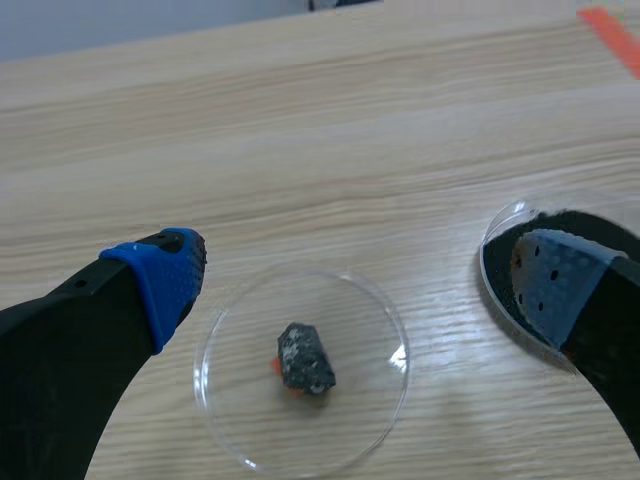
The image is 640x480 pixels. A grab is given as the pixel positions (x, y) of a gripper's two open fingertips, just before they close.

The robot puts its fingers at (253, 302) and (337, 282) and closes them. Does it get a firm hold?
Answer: No

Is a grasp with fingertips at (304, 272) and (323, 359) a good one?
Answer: No

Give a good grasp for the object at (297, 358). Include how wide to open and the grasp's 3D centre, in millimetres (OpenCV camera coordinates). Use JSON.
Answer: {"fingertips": [[259, 381], [354, 351]], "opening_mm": 41, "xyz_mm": [-7, 50, 166]}

